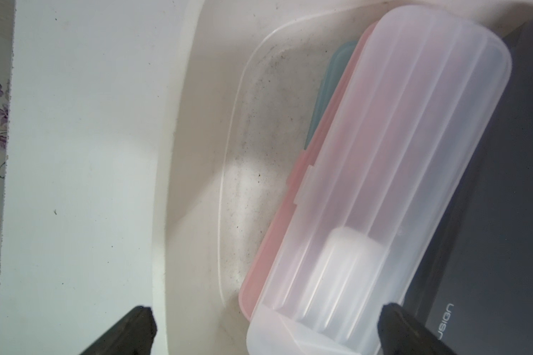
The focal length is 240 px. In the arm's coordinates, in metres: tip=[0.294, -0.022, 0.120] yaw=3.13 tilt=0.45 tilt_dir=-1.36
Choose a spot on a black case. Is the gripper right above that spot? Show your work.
Black case: at (521, 191)
Where the gripper would land: (278, 266)
Error right in the image ≈ 0.139 m
Error up in the image ≈ 0.042 m
Image right, in the arm's axes = (cos(yaw), sin(yaw)) = (cos(3.13), sin(3.13)) = (-1.000, 0.012)
Image up, in the arm's axes = (-sin(yaw), cos(yaw)) = (-0.012, -1.000)
Move = error right * image right + error up * image up = 0.139 * (-1.000, 0.012) + 0.042 * (-0.012, -1.000) = (-0.140, -0.040) m
Goal = tip + move = (0.294, -0.022) + (-0.140, -0.040) = (0.154, -0.062) m
Length of the move = sqrt((-0.140)^2 + (-0.040)^2) = 0.146 m
Lined up (within 0.02 m)? 0.146 >= 0.02, so no
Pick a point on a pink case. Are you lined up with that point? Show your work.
Pink case: at (263, 274)
Where the gripper would land: (278, 266)
Error right in the image ≈ -0.010 m
Error up in the image ≈ -0.007 m
Image right, in the arm's axes = (cos(yaw), sin(yaw)) = (cos(3.13), sin(3.13)) = (-1.000, 0.012)
Image up, in the arm's axes = (-sin(yaw), cos(yaw)) = (-0.012, -1.000)
Move = error right * image right + error up * image up = -0.010 * (-1.000, 0.012) + (-0.007) * (-0.012, -1.000) = (0.010, 0.007) m
Goal = tip + move = (0.294, -0.022) + (0.010, 0.007) = (0.304, -0.015) m
Length of the move = sqrt(0.010^2 + 0.007^2) = 0.012 m
Lined up (within 0.02 m)? 0.012 < 0.02, so yes
